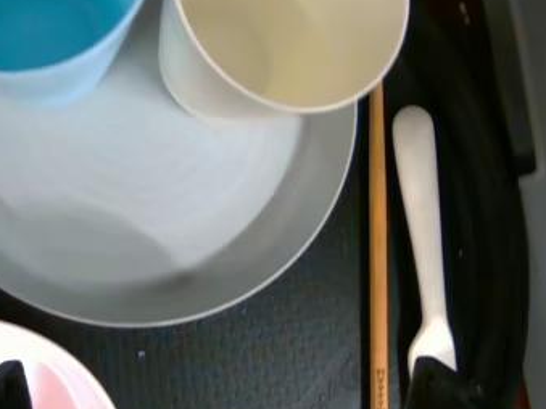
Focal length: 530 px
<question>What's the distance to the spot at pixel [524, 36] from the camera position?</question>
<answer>Roughly 25.2 centimeters from the viewpoint.</answer>
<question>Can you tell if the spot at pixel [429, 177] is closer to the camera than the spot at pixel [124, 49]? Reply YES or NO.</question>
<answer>NO</answer>
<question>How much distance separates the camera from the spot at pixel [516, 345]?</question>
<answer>26.9 centimeters, roughly.</answer>
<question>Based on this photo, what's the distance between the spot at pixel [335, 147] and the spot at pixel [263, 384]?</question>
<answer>Best guess: 11.2 centimeters.</answer>
